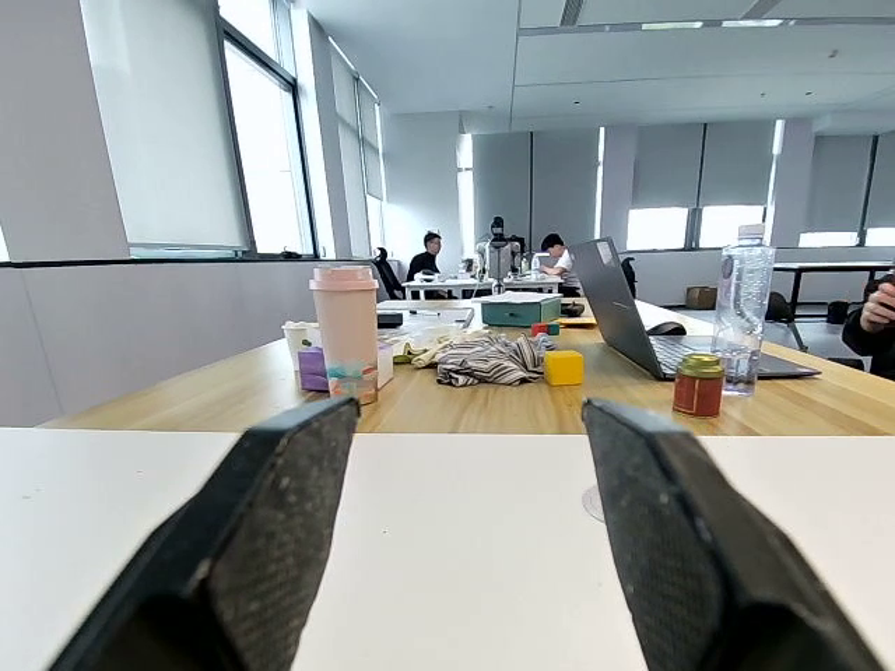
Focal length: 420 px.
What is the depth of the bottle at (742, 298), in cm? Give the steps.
Actual size ≈ 21.0 cm
Endpoints: (731, 394), (752, 226)
Apparent size = √((752 - 731)² + (394 - 226)²) = 169 px
Distance = focal length · actual size / apparent size = 420 · 21.0 / 169 = 52.2 cm
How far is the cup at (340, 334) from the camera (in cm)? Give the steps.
Actual size ≈ 6.9 cm
Endpoints: (320, 335), (376, 334)
Apparent size = √((376 - 320)² + (335 - 334)²) = 56 px
Distance = focal length · actual size / apparent size = 420 · 6.9 / 56 = 51.8 cm
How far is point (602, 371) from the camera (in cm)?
66.9
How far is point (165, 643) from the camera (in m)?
0.050
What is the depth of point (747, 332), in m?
0.536
